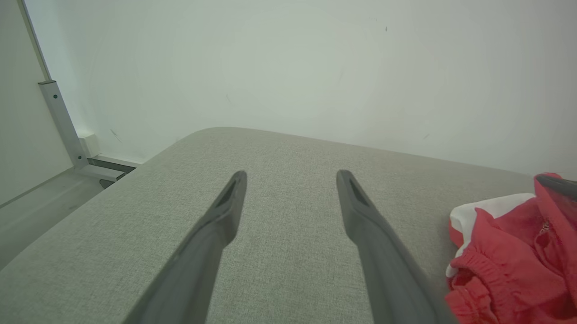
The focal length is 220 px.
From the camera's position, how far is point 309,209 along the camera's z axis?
27.8 centimetres

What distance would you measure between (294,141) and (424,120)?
0.383 meters

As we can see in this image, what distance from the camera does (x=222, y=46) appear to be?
1.981ft

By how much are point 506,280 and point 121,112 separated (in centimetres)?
100.0

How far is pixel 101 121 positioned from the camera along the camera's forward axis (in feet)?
2.598

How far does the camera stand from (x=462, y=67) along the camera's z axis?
0.520 m

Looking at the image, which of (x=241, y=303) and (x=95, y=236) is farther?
(x=95, y=236)

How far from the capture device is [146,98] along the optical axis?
2.348ft

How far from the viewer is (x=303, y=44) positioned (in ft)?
1.855

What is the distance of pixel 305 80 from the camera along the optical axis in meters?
0.601

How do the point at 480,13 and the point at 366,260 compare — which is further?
the point at 480,13

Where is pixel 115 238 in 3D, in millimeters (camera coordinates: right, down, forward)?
(-190, 84, 230)

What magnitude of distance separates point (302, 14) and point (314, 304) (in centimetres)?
60.0

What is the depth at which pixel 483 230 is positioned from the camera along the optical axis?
0.615ft

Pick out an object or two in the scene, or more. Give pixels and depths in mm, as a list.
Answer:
- garment [515,252]: 167 mm

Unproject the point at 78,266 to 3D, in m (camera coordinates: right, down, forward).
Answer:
(-0.206, 0.103, 0.199)

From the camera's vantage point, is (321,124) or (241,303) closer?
(241,303)

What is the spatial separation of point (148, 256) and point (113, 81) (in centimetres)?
75.6
